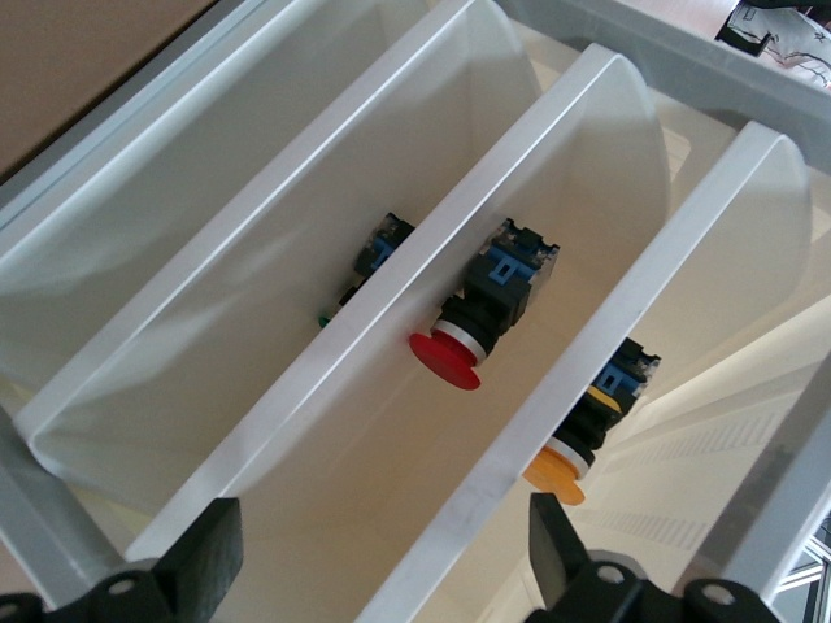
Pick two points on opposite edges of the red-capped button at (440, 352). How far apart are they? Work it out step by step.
True size ≈ 3.6 cm
Opposite edges: (415, 333), (479, 382)
Size in pixels = sqrt((479 - 415)^2 + (382 - 333)^2) = 81 px
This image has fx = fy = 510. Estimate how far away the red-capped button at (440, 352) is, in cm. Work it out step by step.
Depth = focal length * true size / size in pixels = 510 * 3.6 / 81 = 22.7 cm
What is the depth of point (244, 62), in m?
0.226
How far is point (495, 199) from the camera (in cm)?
19.0
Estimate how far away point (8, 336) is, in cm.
21.3
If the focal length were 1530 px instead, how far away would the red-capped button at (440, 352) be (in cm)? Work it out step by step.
Depth = focal length * true size / size in pixels = 1530 * 3.6 / 81 = 68.0 cm
